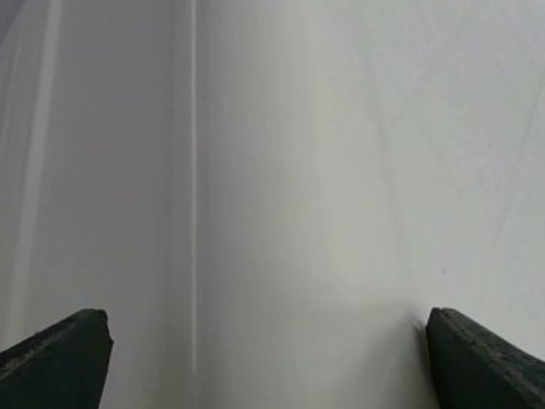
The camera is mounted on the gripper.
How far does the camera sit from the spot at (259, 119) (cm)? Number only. 14.3
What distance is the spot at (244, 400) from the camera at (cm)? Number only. 11.8
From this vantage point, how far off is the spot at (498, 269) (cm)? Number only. 17.3
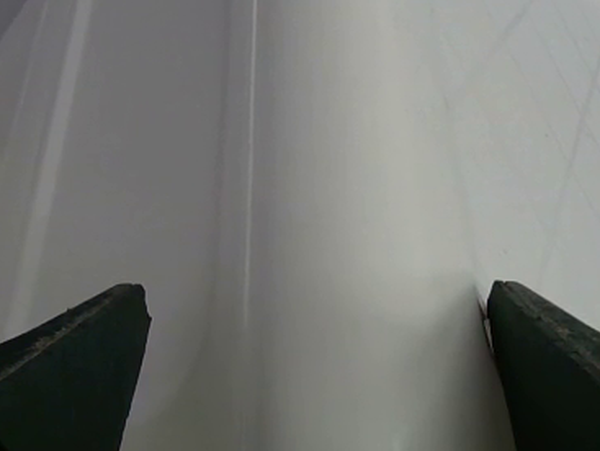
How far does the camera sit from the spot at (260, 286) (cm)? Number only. 13.2
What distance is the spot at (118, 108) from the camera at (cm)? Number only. 21.3
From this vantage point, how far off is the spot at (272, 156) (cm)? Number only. 14.3
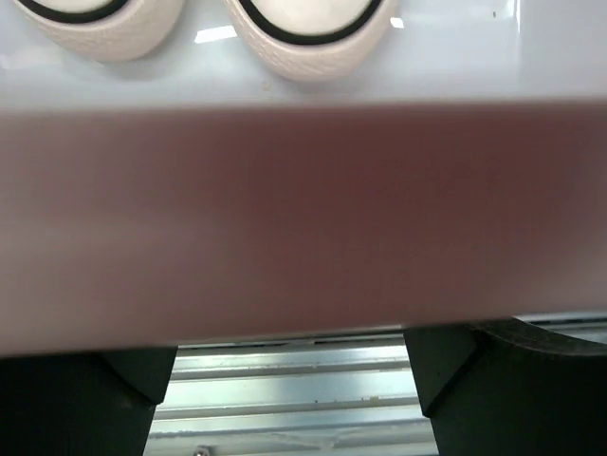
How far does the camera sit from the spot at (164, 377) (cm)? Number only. 12.4
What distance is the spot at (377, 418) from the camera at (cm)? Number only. 27.1
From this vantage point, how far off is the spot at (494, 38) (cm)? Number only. 25.1
